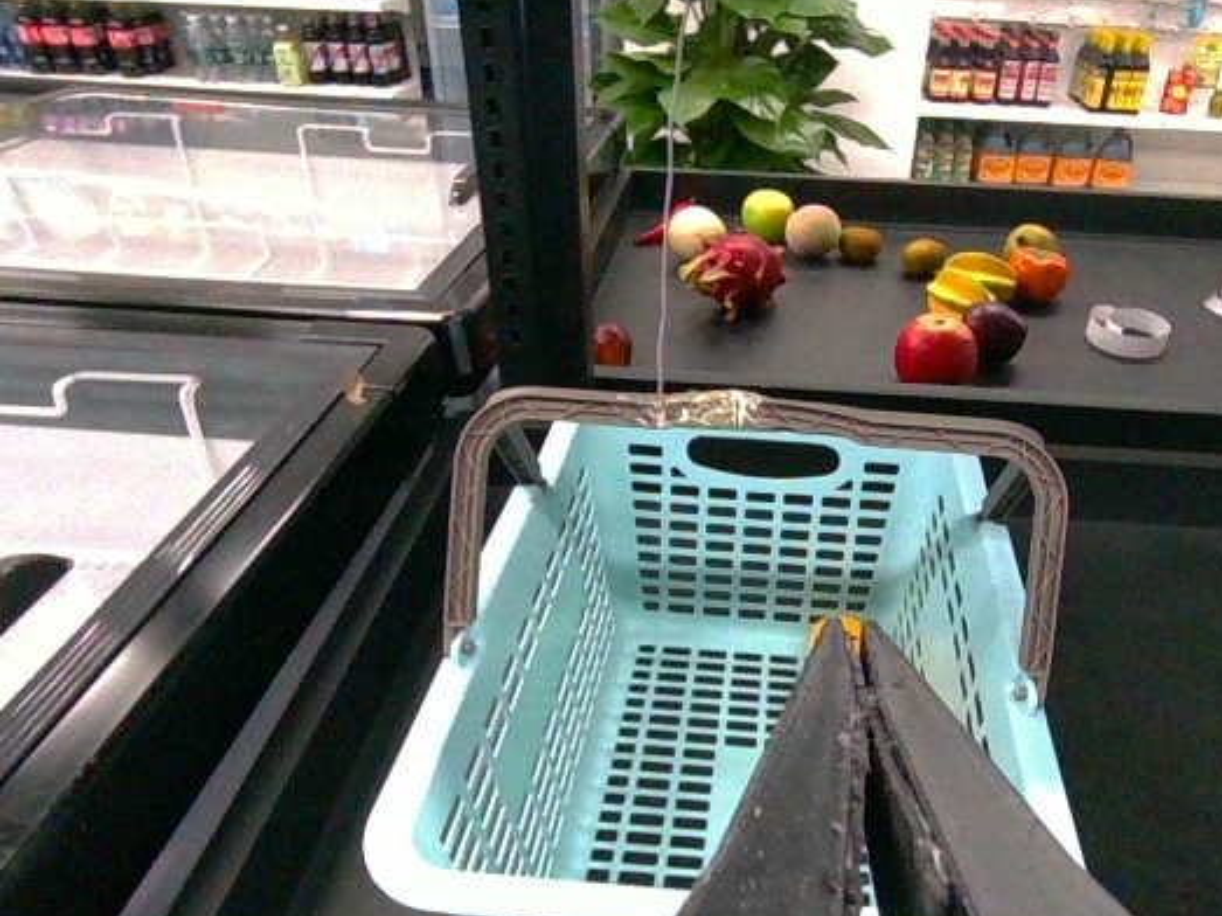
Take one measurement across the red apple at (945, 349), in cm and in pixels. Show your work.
Physical span ≈ 9.6 cm
Edge pixels: (896, 349), (977, 349)
Span in the image = 977 − 896 = 81 px
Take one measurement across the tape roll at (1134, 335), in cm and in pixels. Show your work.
Physical span ≈ 10.3 cm
Edge pixels: (1087, 330), (1166, 337)
Span in the image = √((1166 − 1087)² + (337 − 330)²) = 79 px
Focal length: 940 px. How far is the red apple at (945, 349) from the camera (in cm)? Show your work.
Depth = focal length × physical span ÷ span in the image = 940 × 9.6 ÷ 81 = 111.4 cm
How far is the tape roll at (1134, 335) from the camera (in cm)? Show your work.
Depth = focal length × physical span ÷ span in the image = 940 × 10.3 ÷ 79 = 122.6 cm
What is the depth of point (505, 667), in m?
0.488
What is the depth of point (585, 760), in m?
0.633
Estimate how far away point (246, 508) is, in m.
0.621
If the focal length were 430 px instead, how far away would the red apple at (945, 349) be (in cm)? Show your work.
Depth = focal length × physical span ÷ span in the image = 430 × 9.6 ÷ 81 = 51.0 cm
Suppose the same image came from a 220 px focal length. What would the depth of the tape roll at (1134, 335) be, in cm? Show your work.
Depth = focal length × physical span ÷ span in the image = 220 × 10.3 ÷ 79 = 28.7 cm
